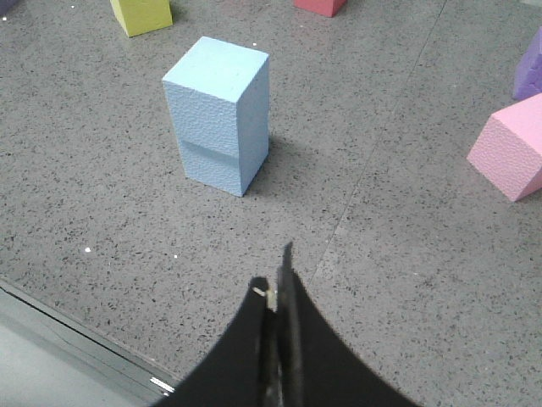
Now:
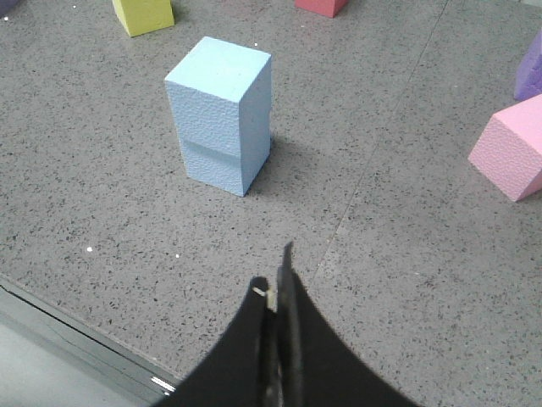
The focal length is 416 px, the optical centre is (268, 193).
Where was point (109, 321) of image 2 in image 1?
[108, 322]
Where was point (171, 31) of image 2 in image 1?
[170, 31]
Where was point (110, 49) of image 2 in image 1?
[108, 49]
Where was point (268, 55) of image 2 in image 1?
[266, 55]
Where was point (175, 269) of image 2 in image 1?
[174, 269]
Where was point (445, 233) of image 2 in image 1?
[443, 233]
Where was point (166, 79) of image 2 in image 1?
[164, 79]
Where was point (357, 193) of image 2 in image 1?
[356, 193]
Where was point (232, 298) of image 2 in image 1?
[231, 298]
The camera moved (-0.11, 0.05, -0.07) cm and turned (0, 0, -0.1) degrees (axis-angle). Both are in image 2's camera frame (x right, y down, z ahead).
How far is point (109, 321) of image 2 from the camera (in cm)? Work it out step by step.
Match in image 1: (108, 322)
Lens distortion: small
Without the rotation = (108, 322) rotated by (0, 0, 0.1) degrees = (108, 322)
Disparity in x = 108 − 109 = -1 px, too small to triangulate
Estimated depth ≈ 31.3 cm
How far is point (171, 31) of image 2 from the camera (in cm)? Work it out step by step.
Match in image 1: (170, 31)
Lens distortion: small
Without the rotation = (170, 31) rotated by (0, 0, 0.1) degrees = (170, 31)
Disparity in x = 170 − 171 = -1 px, too small to triangulate
Estimated depth ≈ 54.0 cm
